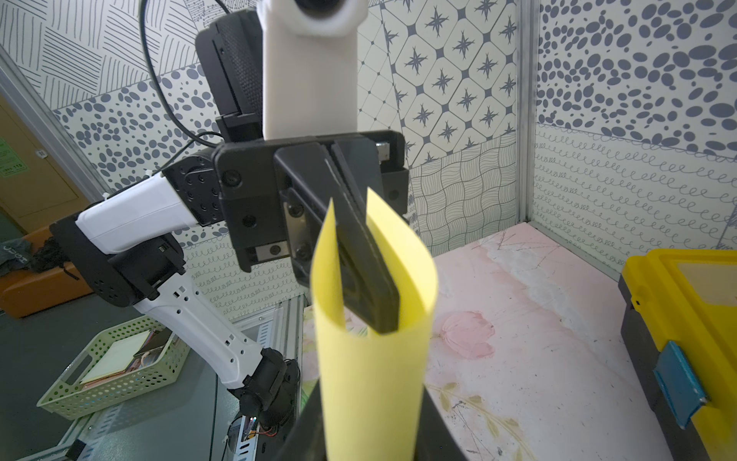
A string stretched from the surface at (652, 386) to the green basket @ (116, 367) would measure 113.3 cm.
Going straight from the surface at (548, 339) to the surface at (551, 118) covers 47.5 cm.
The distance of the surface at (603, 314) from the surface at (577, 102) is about 41.1 cm.
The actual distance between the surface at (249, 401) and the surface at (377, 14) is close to 73.5 cm.
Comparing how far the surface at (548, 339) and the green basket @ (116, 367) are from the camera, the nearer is the surface at (548, 339).
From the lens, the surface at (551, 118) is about 62.4 cm away.
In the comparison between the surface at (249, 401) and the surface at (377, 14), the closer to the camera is the surface at (249, 401).
